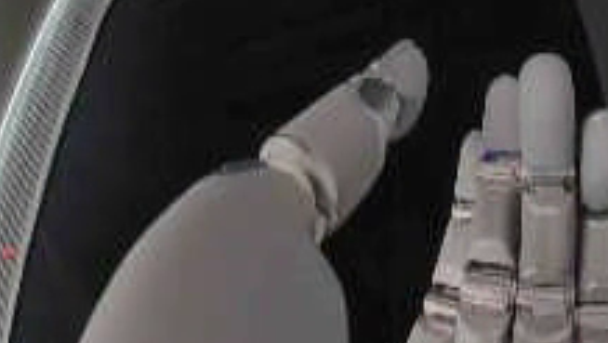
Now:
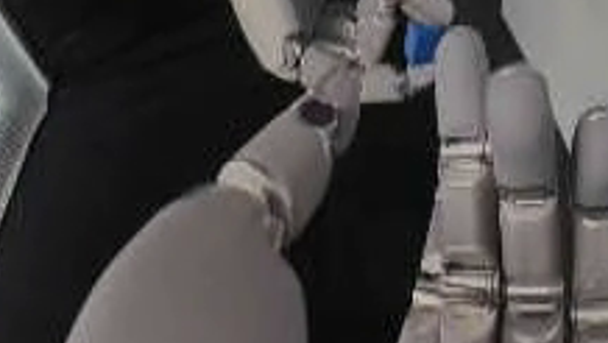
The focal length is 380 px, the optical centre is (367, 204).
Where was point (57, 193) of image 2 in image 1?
[128, 71]
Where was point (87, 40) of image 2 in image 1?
out of view
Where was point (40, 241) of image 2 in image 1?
[112, 116]
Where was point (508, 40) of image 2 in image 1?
out of view
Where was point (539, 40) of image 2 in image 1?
out of view
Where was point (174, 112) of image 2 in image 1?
out of view
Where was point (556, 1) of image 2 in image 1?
out of view
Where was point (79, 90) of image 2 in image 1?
out of view
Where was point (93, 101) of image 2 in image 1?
out of view
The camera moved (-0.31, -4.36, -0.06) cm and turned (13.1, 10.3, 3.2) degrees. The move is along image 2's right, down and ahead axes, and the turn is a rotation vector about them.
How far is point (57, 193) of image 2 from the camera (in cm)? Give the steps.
Match in image 1: (128, 71)
Lens distortion: too large to triangulate
Depth ≈ 105.6 cm
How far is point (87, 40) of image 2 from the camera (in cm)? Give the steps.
Match in image 1: out of view, so can't triangulate
Depth ≈ 128.9 cm
